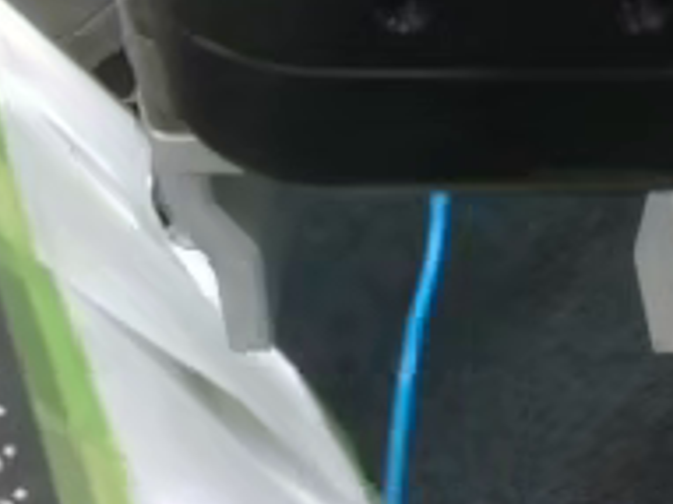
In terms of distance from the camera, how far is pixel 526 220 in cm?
89.8

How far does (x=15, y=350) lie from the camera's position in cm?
45.7

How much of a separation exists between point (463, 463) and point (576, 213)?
22.9cm

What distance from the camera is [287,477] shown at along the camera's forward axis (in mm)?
713

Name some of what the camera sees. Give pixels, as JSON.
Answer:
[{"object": "blue cable", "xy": [403, 392]}]

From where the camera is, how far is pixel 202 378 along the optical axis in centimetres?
65.9

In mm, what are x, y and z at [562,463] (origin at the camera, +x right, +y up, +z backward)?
(158, -149, -744)

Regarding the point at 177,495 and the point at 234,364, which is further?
the point at 234,364

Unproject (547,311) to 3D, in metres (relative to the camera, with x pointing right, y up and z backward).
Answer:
(0.172, -0.049, -0.863)

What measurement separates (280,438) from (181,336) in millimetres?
98

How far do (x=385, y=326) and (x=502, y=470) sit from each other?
0.17 metres

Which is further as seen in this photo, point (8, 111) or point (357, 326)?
point (357, 326)

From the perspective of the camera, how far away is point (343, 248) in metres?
0.93

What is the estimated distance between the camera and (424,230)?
91.7 centimetres

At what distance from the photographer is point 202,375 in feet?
2.16

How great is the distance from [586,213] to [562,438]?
0.21 m

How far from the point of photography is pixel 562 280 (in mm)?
870

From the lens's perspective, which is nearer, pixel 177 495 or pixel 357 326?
pixel 177 495
